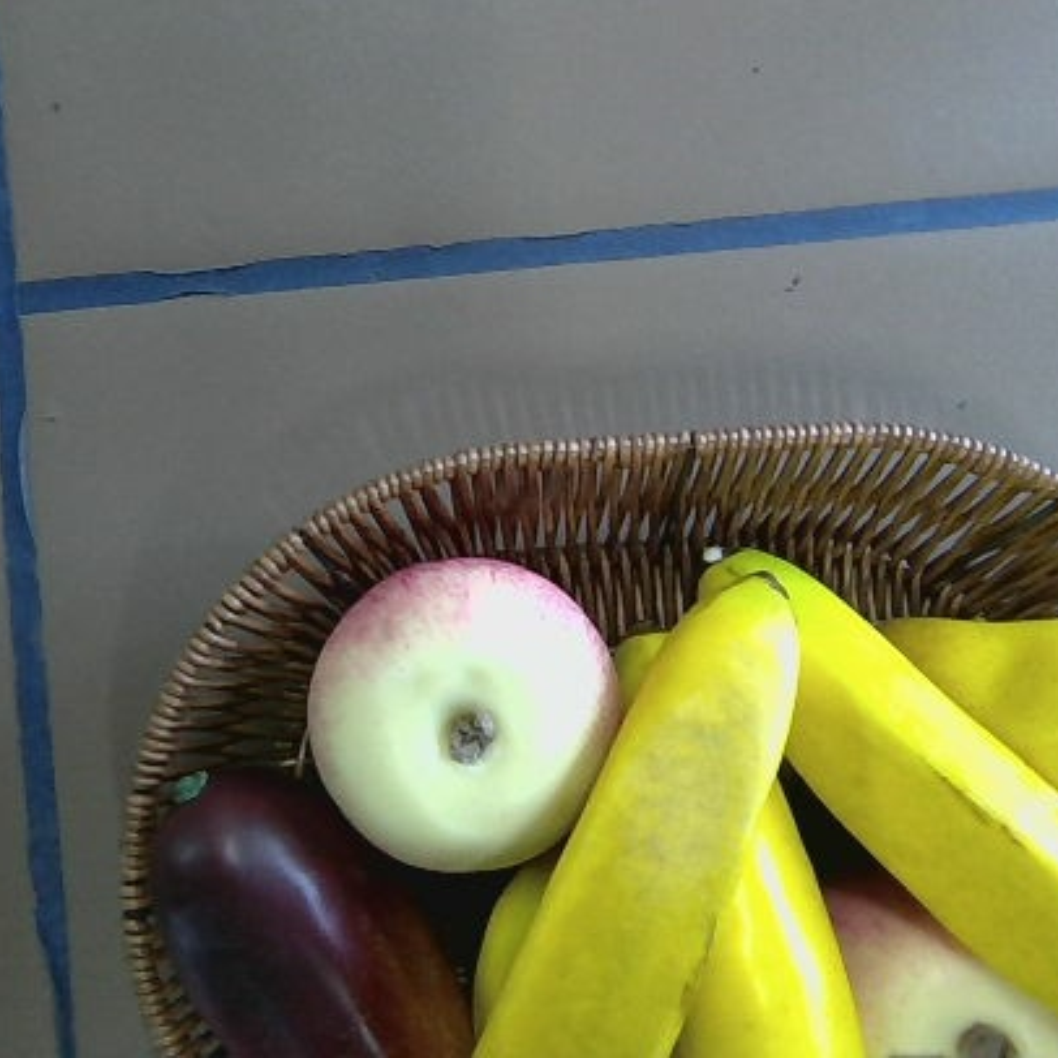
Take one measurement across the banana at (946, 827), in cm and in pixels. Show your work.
Actual span ≈ 4.1 cm
Edge pixels: (903, 881), (1010, 750)
Span in pixels = √((1010 − 903)² + (881 − 750)²) = 169 px
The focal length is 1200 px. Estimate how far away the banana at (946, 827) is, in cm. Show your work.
Distance = focal length × actual span / span in pixels = 1200 × 4.1 / 169 = 29.1 cm
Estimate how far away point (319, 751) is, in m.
0.306
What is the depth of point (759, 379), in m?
0.371
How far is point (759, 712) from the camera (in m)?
0.274
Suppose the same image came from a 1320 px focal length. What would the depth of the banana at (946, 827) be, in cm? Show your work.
Distance = focal length × actual span / span in pixels = 1320 × 4.1 / 169 = 32.0 cm
